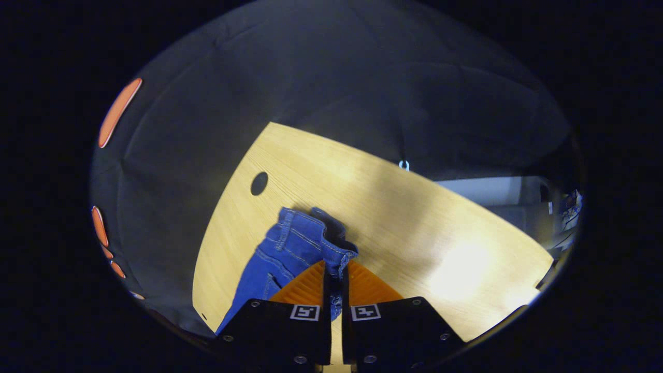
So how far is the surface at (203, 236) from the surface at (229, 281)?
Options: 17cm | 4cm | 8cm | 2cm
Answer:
17cm
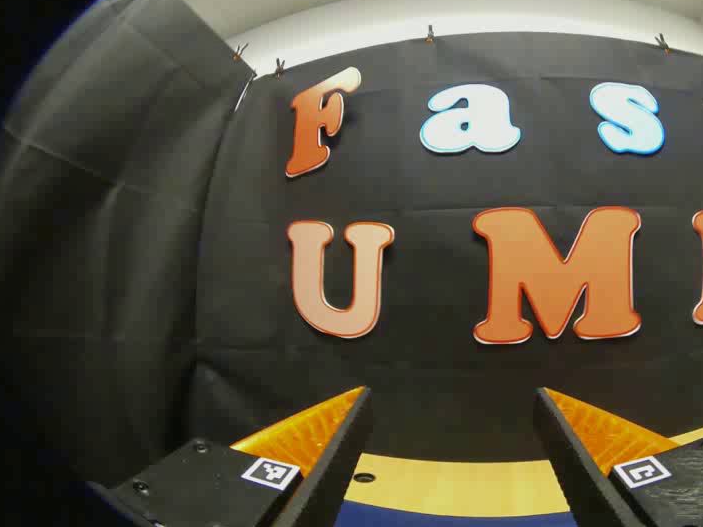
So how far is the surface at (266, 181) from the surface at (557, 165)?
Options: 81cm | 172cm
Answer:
81cm
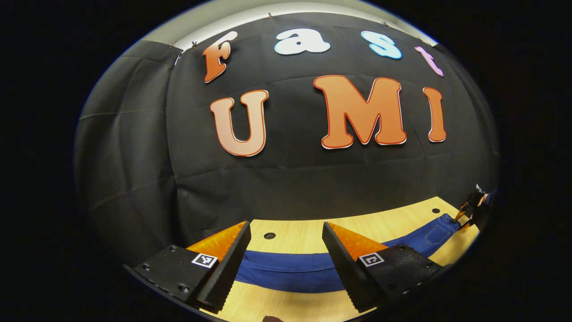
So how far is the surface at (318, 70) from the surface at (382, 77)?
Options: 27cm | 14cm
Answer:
27cm
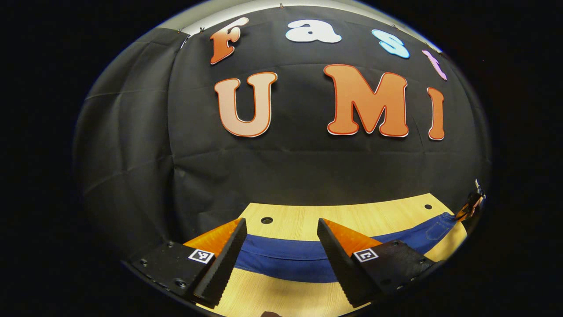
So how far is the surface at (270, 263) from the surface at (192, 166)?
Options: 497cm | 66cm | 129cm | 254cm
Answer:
66cm
